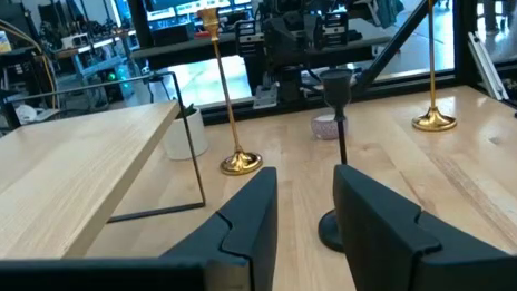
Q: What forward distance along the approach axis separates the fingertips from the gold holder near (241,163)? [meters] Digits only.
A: 0.397
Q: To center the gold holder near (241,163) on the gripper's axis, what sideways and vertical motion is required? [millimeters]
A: 53 left; 202 down
